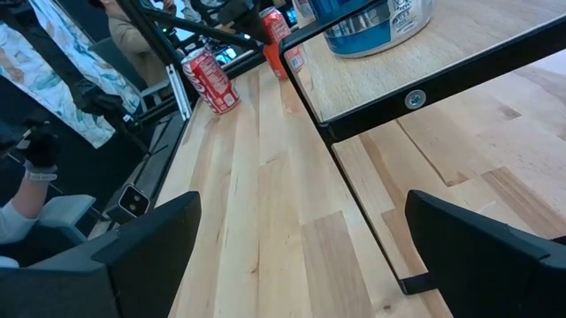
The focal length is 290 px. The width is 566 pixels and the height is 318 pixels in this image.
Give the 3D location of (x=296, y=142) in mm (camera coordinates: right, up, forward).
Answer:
(19, 24, 395)

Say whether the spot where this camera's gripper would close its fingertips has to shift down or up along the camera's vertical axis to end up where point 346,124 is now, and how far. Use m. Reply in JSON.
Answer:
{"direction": "up", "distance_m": 0.032}

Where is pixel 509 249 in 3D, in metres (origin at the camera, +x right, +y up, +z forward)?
(0.051, -0.020, 0.064)

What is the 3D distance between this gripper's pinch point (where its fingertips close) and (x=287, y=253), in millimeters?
176

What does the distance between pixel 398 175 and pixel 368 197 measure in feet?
0.117

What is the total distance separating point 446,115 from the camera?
0.975 feet

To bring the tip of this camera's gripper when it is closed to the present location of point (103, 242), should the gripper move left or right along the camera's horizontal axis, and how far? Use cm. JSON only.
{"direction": "left", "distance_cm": 5.3}

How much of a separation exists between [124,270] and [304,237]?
0.225m

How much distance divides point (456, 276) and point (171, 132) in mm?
756

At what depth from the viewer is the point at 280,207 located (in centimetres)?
31.9

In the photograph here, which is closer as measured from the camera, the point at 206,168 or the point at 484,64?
the point at 484,64

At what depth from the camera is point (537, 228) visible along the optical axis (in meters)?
0.188

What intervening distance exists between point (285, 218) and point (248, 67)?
0.551 m

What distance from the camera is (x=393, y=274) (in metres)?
0.211

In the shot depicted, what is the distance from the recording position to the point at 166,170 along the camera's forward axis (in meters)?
0.573

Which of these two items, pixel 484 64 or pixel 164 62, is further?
pixel 164 62

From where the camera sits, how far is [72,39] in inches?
119.60

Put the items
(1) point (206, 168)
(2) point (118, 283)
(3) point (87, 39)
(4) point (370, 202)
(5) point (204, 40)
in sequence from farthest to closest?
1. (3) point (87, 39)
2. (5) point (204, 40)
3. (1) point (206, 168)
4. (4) point (370, 202)
5. (2) point (118, 283)

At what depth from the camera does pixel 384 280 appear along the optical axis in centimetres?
21.1

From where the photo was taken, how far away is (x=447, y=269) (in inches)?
3.29

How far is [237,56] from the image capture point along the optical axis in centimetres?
78.2

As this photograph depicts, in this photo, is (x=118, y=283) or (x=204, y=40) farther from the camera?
(x=204, y=40)

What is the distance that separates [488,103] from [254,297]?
11.45 inches

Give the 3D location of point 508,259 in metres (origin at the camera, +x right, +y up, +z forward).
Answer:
(0.051, -0.022, 0.064)

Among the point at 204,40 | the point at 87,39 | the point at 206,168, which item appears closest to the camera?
the point at 206,168

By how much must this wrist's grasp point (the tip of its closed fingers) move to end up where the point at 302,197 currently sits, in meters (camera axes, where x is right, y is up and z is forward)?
(0.012, -0.022, 0.206)

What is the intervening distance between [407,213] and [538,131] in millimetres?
215
